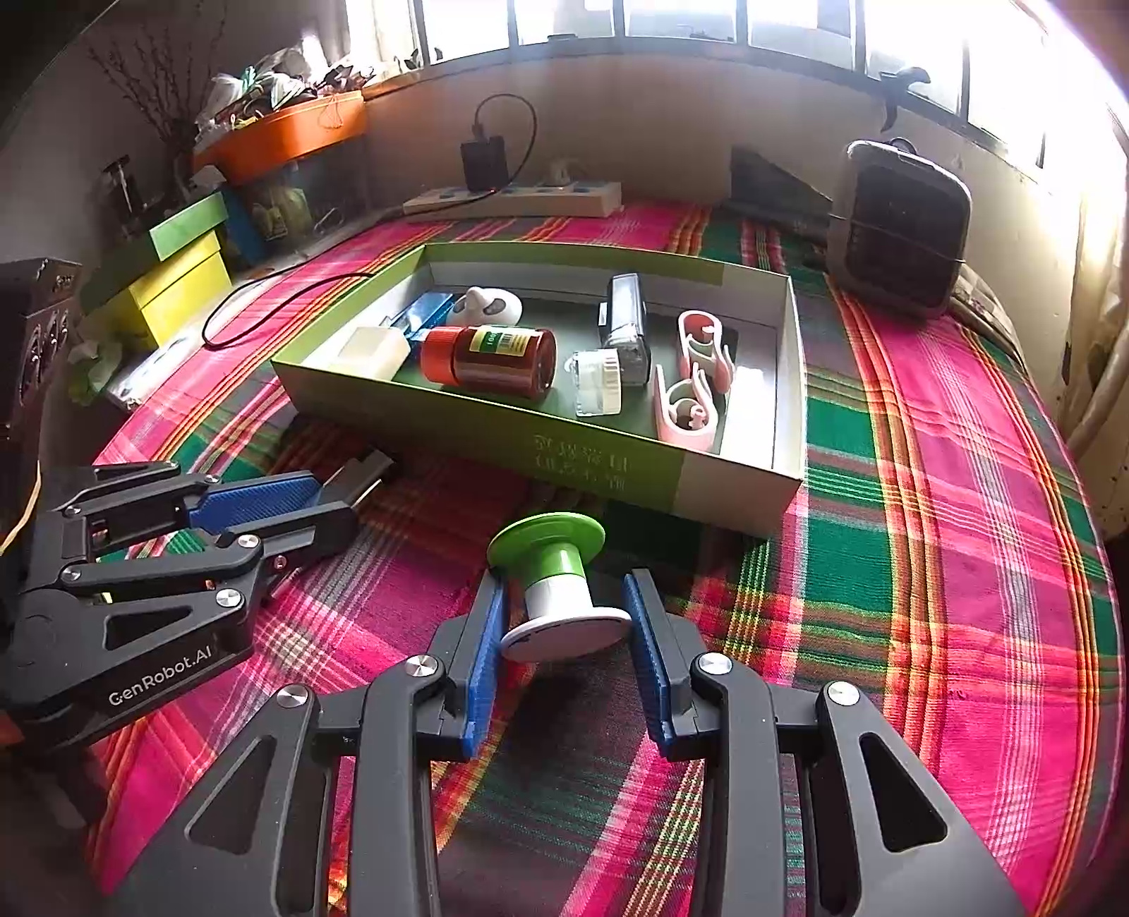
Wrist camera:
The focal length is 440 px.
Q1. Would the lens need a longer focus distance for the green-and-white spool than for the white cap located at 593,367?
A1. No.

Q2. Starting from the middle of the photo, should the arm slide right or left to avoid the plaid cloth located at 891,587?
A2. Left.

Q3. Suppose the photo is turned upside down. Does the green-and-white spool end up nearer the top than the white cap located at 593,367?
A3. Yes.

Q4. For the plaid cloth located at 891,587 to come late in a sideways sweep across the picture, which side should the sweep start on, left or right?
A4. Left.

